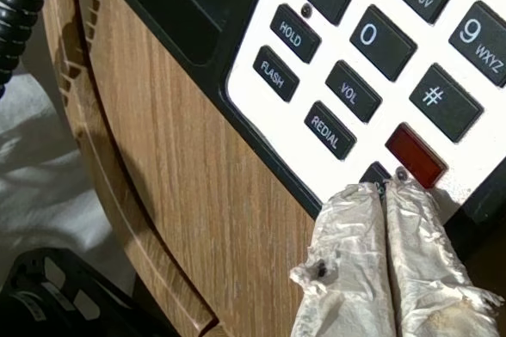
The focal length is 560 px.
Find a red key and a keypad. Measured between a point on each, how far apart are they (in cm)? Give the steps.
Red key: pixel (416, 154), depth ~ 12.6 cm
Keypad: pixel (417, 35), depth ~ 11.9 cm
Gap across the image ~ 2.4 cm
Depth gap = 12.6 - 11.9 = 0.7 cm
Distance = sqrt(gap across the image**2 + depth gap**2) = sqrt(2.4**2 + 0.7**2) = 2.5 cm
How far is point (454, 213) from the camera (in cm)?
12.5
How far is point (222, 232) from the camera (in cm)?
22.1
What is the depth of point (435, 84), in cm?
11.8
